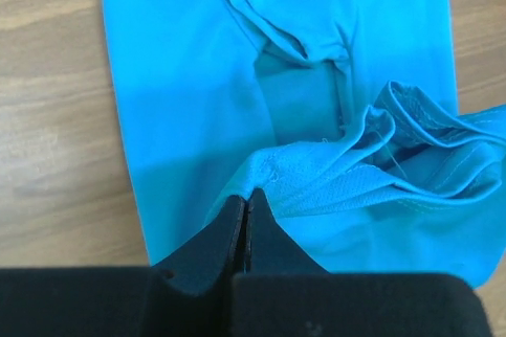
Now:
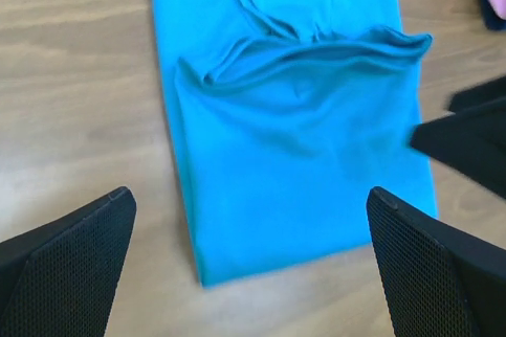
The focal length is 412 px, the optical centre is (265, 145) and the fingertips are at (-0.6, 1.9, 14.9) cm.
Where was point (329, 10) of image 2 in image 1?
[355, 5]
